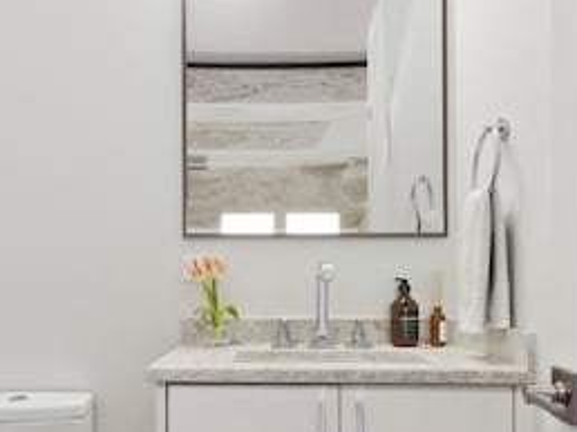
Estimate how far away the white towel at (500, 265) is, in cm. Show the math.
Edge pixels: (500, 189), (500, 328)
True size ≈ 32.1 cm
Apparent size = 328 - 189 = 139 px
Focal length ≈ 770 px
Distance = focal length × true size / apparent size = 770 × 32.1 / 139 = 177.8 cm
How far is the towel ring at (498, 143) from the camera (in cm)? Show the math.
Edge pixels: (502, 116), (475, 188)
True size ≈ 17.8 cm
Apparent size = √((502 - 475)² + (188 - 116)²) = 77 px
Distance = focal length × true size / apparent size = 770 × 17.8 / 77 = 178.0 cm
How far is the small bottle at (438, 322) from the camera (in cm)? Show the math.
Edge pixels: (437, 302), (437, 347)
True size ≈ 12.7 cm
Apparent size = 347 - 302 = 45 px
Distance = focal length × true size / apparent size = 770 × 12.7 / 45 = 217.3 cm
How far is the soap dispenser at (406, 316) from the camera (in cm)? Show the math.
Edge pixels: (403, 277), (405, 347)
True size ≈ 19.6 cm
Apparent size = √((405 - 403)² + (347 - 277)²) = 70 px
Distance = focal length × true size / apparent size = 770 × 19.6 / 70 = 215.6 cm
